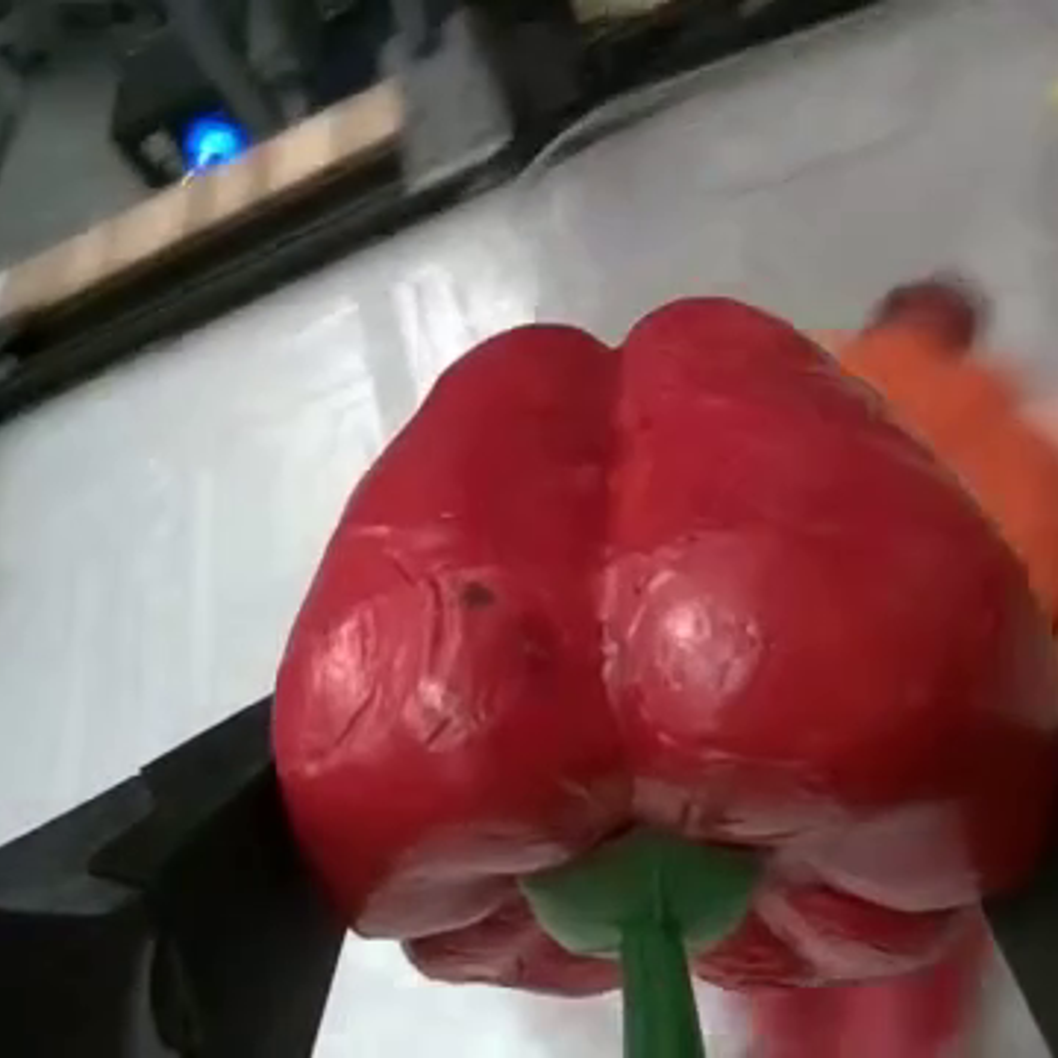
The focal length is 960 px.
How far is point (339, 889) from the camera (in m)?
0.077
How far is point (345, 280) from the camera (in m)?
0.481
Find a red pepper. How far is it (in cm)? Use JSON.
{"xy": [665, 715], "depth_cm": 6.7}
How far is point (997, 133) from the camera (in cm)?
37.5
